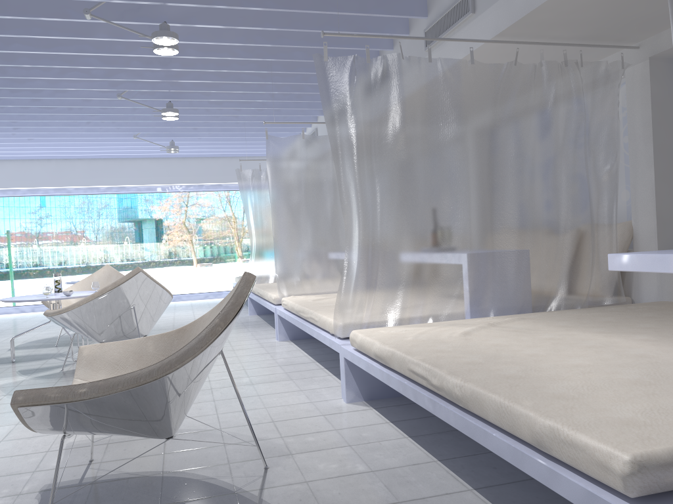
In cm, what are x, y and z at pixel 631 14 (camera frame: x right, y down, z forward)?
(159, -129, 314)

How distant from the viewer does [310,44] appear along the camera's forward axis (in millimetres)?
4716

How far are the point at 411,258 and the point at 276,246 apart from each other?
7.47ft

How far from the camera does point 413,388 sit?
215 cm

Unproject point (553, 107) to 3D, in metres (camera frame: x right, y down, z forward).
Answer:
(1.28, -0.85, 3.44)

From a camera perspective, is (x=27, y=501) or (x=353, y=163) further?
(x=353, y=163)

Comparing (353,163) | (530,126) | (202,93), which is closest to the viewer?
(353,163)

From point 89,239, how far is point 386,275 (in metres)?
9.41

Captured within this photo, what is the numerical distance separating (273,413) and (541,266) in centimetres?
176

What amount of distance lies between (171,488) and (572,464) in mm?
1416

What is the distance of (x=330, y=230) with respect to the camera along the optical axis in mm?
5394

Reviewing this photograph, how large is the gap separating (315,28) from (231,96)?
215cm

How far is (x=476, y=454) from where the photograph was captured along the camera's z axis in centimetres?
226

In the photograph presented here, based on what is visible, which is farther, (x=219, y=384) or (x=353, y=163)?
(x=219, y=384)

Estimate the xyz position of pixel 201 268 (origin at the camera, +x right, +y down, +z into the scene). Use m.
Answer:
(-2.71, 0.34, 11.72)

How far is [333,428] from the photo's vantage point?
267 cm

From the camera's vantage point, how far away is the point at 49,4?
3.89 meters

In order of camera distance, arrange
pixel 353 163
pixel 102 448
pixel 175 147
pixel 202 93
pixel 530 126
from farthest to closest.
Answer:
pixel 175 147
pixel 202 93
pixel 530 126
pixel 353 163
pixel 102 448

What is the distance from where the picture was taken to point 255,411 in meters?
3.02

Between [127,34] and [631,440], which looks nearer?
[631,440]

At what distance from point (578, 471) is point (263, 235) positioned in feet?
20.9

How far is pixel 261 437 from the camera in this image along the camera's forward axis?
2.60m

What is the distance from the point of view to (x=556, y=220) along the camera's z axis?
11.5 feet
